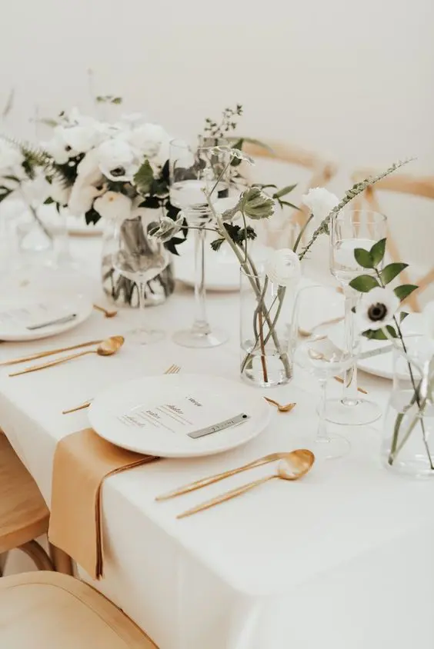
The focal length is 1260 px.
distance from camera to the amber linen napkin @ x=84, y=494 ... 1.68 metres.
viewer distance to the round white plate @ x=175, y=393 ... 1.86 metres.
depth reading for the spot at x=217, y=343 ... 2.09 metres.
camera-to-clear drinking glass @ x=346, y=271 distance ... 1.78 metres.
